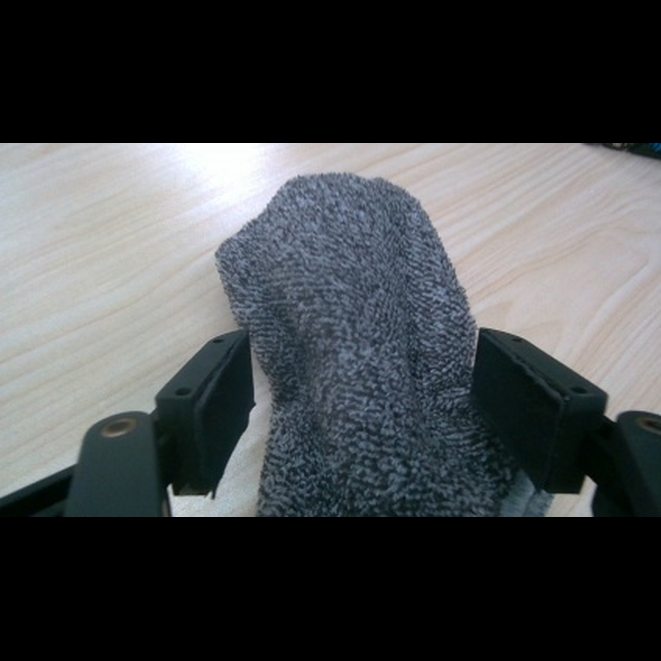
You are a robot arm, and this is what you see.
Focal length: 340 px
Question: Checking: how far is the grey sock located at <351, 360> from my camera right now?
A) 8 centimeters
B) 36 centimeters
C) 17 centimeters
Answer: A

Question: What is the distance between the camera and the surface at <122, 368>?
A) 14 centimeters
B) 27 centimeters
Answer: A

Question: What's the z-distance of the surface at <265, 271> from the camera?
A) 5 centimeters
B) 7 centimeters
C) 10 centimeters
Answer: C

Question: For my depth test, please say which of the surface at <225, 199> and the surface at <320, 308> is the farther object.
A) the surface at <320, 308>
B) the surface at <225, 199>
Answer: B

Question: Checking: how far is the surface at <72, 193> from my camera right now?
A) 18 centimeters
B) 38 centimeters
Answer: A

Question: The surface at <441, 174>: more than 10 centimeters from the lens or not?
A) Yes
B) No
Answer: A

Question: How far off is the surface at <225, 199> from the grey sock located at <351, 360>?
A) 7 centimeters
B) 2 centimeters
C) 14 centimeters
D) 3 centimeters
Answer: C

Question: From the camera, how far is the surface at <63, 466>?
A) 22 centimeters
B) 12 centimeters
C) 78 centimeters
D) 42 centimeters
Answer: B

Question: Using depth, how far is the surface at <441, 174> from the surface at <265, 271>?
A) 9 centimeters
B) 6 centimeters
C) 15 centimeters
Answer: C

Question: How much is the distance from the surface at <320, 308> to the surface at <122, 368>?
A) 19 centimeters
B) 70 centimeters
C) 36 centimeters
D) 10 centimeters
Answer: D

